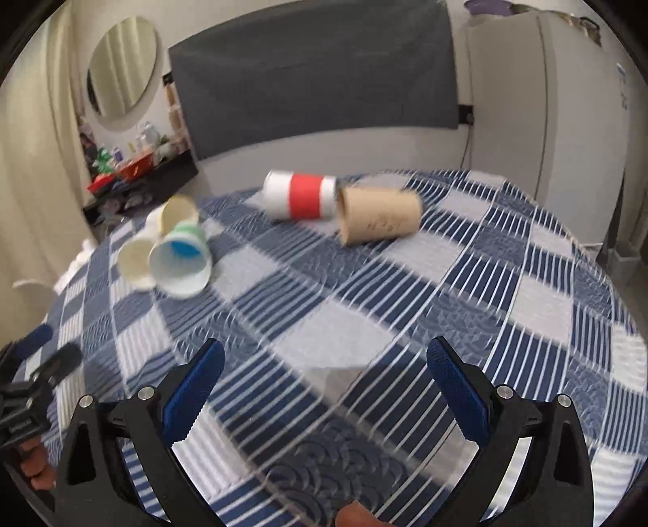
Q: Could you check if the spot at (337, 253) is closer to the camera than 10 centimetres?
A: No.
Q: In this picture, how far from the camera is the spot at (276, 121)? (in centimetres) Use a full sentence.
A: From the lens, the spot at (276, 121) is about 85.3 centimetres away.
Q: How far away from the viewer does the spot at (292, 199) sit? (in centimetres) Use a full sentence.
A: The depth of the spot at (292, 199) is 31.0 centimetres.
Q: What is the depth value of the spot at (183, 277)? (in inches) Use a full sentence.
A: The spot at (183, 277) sits 10.7 inches from the camera.
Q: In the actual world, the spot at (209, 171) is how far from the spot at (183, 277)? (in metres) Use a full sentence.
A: Taking depth into account, the spot at (209, 171) and the spot at (183, 277) are 0.949 metres apart.
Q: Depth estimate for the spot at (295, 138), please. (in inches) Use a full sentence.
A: Measured from the camera, the spot at (295, 138) is 35.4 inches away.
